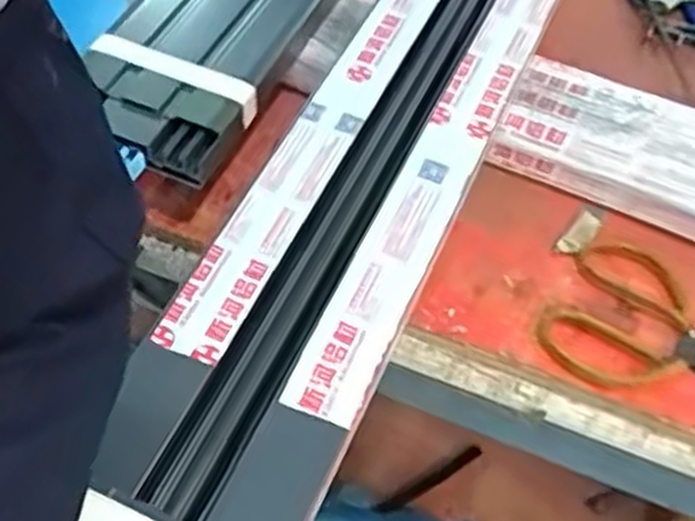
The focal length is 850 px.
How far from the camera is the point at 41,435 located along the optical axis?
342 millimetres

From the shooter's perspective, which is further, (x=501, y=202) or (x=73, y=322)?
(x=501, y=202)

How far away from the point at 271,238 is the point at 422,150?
0.435ft

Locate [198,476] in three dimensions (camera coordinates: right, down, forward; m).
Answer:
(-0.082, 0.118, 0.461)

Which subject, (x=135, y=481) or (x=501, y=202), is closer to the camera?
(x=135, y=481)

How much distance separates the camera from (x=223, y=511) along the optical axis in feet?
1.472

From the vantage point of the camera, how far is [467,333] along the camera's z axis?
1.976ft

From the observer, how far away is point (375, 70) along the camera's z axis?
0.666 metres

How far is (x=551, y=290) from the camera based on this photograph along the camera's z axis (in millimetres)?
630

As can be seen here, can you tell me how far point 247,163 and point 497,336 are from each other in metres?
0.241

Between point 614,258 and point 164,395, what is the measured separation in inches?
13.82

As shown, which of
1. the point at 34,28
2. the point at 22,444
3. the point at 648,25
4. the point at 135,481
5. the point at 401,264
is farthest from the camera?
the point at 648,25

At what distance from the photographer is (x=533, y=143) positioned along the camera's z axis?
2.187ft

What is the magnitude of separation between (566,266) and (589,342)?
0.067 metres

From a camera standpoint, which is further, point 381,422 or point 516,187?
point 381,422

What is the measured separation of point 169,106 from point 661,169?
0.373 m

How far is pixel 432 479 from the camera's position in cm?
84.5

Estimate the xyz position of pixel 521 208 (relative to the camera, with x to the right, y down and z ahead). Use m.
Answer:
(0.135, -0.041, 0.672)

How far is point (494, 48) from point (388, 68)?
0.089m

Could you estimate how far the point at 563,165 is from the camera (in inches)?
26.10

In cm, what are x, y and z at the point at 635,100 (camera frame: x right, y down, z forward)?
(22.7, -12.7, 68.8)

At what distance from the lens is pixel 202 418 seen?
0.483 m

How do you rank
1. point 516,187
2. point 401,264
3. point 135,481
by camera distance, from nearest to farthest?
point 135,481, point 401,264, point 516,187
